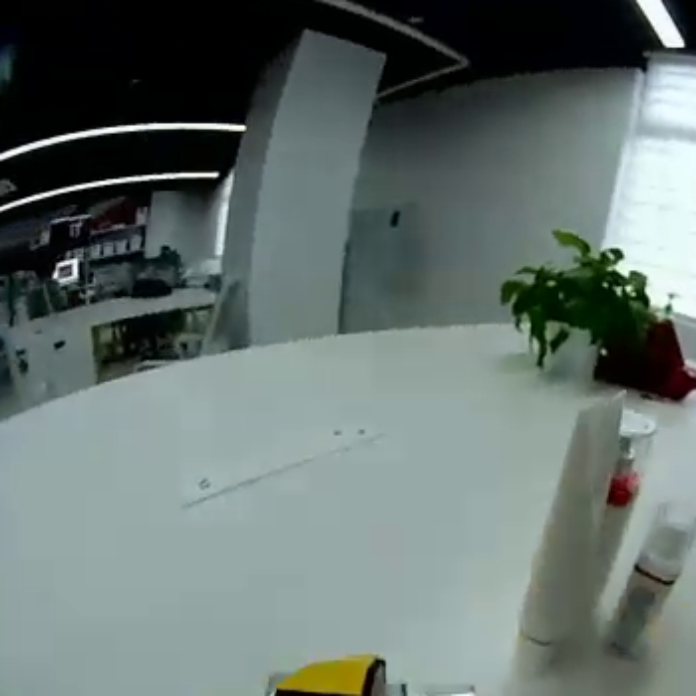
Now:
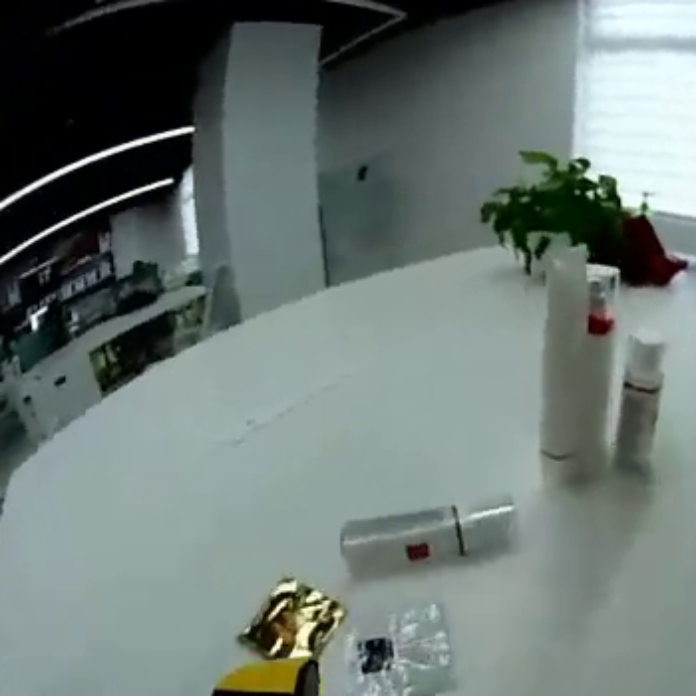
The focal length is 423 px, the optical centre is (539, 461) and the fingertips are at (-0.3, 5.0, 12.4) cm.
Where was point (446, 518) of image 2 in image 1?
out of view
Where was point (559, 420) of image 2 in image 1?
[551, 601]
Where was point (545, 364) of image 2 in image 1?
[549, 531]
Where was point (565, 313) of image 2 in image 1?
[586, 473]
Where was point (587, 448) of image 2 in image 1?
[578, 630]
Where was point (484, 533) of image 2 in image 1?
out of view
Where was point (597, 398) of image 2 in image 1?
[601, 572]
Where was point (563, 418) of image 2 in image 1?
[557, 600]
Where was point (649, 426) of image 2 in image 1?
[655, 618]
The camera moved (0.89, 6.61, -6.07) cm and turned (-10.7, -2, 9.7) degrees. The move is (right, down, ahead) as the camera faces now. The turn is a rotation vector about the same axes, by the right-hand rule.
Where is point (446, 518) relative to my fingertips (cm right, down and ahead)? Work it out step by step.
In image 1: out of view, so can't triangulate
Depth ≈ 27.6 cm
Right of the camera ≈ -6.2 cm
Down from the camera ≈ 3.8 cm
Offset = (right, down, depth) - fingertips = (-6.2, 3.8, 27.6) - (-0.3, 5.0, 12.4) = (-5.9, -1.2, 15.2) cm
Between the fingers? no
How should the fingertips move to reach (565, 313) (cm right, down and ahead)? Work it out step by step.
In image 1: (586, 473)
Lens distortion: too large to triangulate
Depth ≈ 25.8 cm
Right of the camera ≈ 1.6 cm
Down from the camera ≈ -9.5 cm
Offset = (right, down, depth) - fingertips = (1.6, -9.5, 25.8) - (-0.3, 5.0, 12.4) = (1.9, -14.5, 13.4) cm
Between the fingers? no
